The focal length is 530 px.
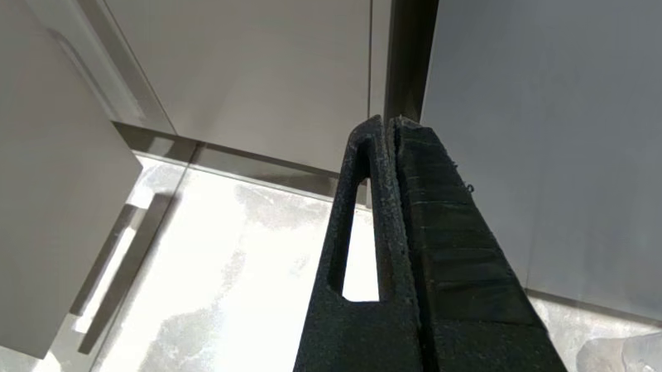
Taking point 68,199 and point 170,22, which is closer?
point 170,22

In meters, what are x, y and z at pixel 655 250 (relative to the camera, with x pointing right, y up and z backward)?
(0.339, -0.068, -0.547)

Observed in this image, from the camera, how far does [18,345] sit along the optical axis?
667mm

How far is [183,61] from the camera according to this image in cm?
65.1

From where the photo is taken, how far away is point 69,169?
0.67 meters

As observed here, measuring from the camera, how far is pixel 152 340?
81.0cm

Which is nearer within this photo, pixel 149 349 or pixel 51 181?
pixel 51 181

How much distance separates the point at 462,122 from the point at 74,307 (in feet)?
2.19

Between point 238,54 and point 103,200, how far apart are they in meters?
0.31

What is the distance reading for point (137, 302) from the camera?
0.82 meters

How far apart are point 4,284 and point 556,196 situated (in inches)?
23.76

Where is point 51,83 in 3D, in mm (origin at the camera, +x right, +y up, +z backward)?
(-311, 115, -596)

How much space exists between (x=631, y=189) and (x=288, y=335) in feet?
1.70

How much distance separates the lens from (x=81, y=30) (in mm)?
653

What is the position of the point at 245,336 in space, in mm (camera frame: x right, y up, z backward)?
(-127, -222, -807)

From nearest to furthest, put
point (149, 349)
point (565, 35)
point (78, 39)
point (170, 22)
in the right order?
1. point (565, 35)
2. point (170, 22)
3. point (78, 39)
4. point (149, 349)

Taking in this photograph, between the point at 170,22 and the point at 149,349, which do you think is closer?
the point at 170,22

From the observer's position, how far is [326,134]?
2.319ft

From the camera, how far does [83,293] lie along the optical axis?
834 mm

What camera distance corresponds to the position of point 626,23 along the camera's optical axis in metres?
0.32

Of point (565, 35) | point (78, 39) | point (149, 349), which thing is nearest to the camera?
point (565, 35)

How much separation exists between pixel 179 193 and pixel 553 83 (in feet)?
2.10

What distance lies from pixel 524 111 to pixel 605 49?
8.8 cm
